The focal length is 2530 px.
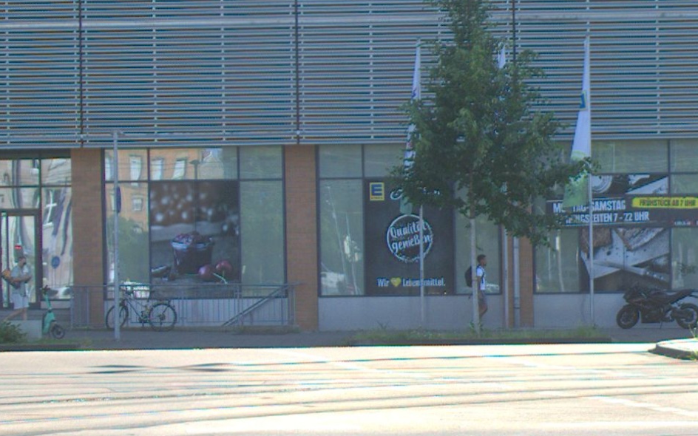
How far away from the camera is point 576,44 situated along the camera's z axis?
2456 inches

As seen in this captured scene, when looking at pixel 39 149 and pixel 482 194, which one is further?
pixel 39 149

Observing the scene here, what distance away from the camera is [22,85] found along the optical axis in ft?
208

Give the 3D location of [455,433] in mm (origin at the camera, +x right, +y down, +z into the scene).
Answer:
(871, 1753, 20702)

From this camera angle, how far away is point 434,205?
60.6 meters

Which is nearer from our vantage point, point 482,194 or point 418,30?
point 482,194

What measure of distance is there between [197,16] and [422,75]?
5746 millimetres

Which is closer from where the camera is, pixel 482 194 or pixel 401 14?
pixel 482 194

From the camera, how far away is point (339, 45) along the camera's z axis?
206 ft

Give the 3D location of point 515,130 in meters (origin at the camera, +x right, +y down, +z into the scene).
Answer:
(4.11, -2.15, 62.39)

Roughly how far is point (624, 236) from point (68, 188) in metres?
14.5

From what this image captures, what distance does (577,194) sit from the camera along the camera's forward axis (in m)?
54.5

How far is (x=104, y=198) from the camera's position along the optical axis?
6362cm

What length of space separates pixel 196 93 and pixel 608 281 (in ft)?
36.9

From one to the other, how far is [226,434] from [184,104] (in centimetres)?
4266

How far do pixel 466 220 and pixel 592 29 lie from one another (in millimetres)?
5635

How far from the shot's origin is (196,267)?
63.5 m

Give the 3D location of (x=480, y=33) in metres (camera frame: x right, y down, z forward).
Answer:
(2.84, -3.93, 54.48)

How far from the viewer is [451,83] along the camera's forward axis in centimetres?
5399

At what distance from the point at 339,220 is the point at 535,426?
42.1 m

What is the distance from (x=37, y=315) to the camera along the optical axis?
55805 mm
